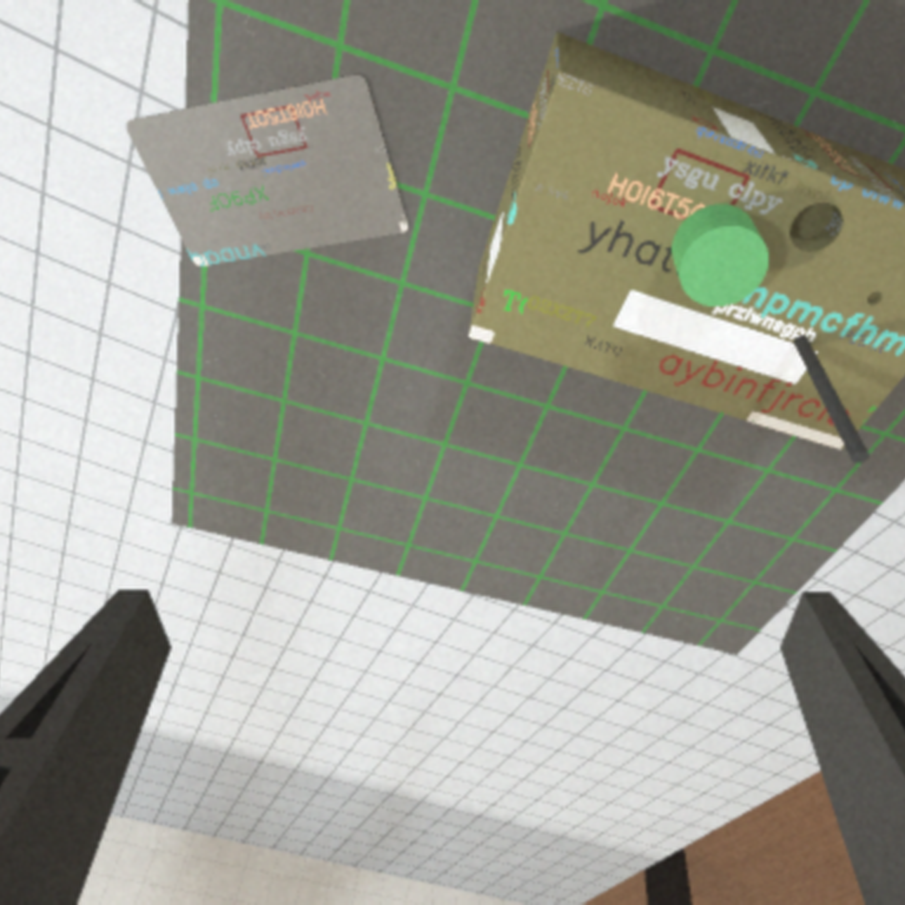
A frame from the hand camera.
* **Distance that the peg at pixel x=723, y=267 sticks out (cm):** 1.5
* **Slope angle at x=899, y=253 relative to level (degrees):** 0
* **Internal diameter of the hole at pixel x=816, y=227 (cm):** 1.5
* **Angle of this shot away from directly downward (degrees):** 41
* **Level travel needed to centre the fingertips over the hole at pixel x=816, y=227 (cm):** 8.9
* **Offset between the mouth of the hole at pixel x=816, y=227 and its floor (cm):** 0.9
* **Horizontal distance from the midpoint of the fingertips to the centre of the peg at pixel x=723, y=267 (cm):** 6.0
